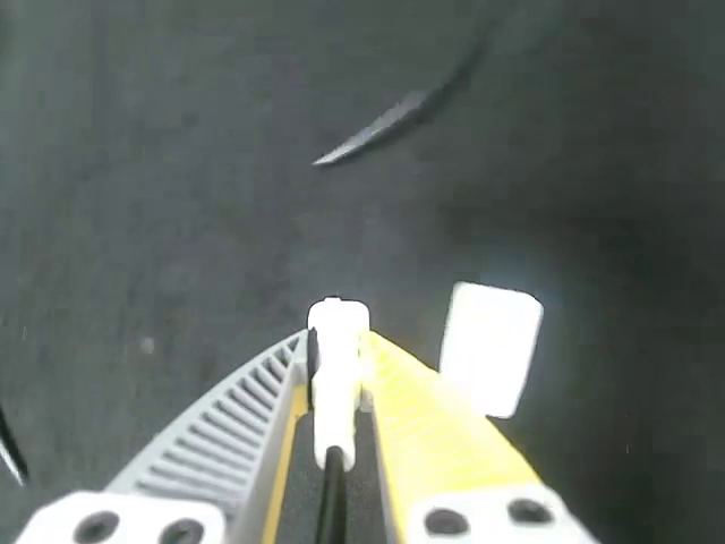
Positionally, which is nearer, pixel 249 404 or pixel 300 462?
pixel 249 404

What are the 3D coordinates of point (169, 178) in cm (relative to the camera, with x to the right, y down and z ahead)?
(-7.6, -3.7, 21.8)

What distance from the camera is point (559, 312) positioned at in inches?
8.60

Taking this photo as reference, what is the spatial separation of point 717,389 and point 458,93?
0.550 feet

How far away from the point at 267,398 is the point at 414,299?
123 mm

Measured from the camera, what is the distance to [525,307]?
217mm

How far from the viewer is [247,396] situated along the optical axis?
0.10m

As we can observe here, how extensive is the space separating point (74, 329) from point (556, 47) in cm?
23.4

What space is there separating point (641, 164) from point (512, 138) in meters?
0.06

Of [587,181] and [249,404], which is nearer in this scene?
[249,404]

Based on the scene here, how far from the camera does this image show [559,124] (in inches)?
8.43

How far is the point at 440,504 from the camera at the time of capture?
0.07 m

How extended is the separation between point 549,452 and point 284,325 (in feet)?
0.41

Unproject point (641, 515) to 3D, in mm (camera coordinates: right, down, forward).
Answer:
(126, 108, 223)

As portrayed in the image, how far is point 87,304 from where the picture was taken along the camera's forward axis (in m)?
0.22

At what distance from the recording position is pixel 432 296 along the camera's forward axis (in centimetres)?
21.9

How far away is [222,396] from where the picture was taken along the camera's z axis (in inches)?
4.01

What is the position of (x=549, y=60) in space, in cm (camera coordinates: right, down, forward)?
(8.2, -8.4, 21.3)

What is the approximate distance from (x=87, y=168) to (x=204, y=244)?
5.8 cm

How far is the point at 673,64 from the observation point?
0.21 metres

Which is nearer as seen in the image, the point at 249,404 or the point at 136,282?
the point at 249,404
